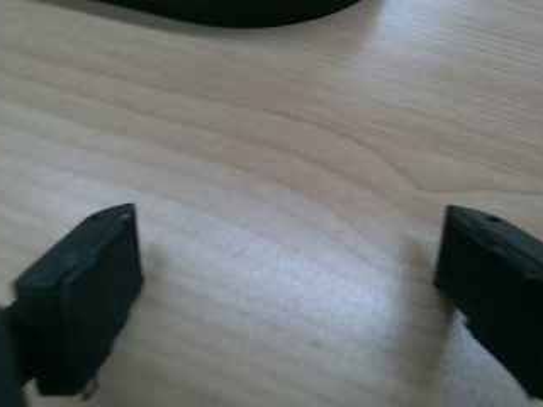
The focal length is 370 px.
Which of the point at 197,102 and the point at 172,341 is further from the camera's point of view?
the point at 197,102

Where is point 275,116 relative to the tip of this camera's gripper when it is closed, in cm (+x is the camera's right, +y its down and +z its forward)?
(-0.3, -3.6, 1.4)

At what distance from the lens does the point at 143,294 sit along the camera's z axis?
0.099 meters

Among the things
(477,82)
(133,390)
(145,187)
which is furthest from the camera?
(477,82)

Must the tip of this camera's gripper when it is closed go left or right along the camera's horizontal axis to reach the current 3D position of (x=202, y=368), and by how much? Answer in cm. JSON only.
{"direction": "left", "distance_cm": 2.1}

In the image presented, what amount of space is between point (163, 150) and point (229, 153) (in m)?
0.022

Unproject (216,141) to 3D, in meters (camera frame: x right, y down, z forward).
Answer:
(-0.018, -0.020, 0.121)

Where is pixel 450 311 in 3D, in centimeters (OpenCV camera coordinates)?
(4.8, 2.9, 10.1)

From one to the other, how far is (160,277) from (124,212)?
2.7 cm

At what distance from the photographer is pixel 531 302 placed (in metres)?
0.064

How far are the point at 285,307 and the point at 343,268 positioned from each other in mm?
20

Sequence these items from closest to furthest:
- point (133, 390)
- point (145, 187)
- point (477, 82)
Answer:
1. point (133, 390)
2. point (145, 187)
3. point (477, 82)

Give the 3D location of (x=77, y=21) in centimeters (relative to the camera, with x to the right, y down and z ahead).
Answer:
(-7.8, -7.3, 14.3)

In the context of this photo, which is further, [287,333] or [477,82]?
[477,82]

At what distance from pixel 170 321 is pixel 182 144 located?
5.6 centimetres

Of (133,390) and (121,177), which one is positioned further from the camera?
(121,177)

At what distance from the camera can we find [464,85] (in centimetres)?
13.5

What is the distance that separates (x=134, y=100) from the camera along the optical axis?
0.127m

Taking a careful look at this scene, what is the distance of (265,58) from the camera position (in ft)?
0.452

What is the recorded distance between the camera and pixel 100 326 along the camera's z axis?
6.8 centimetres

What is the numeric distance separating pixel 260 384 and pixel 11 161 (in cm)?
10.3

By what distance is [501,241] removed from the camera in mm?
73

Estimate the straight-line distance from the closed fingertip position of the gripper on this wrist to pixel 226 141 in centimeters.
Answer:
3.4

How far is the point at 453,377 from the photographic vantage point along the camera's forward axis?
94 millimetres

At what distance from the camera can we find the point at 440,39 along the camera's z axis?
0.474 feet

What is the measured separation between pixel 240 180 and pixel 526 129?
3.88 inches

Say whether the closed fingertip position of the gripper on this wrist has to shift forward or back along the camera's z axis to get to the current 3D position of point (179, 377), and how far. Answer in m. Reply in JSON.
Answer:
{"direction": "back", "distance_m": 0.021}
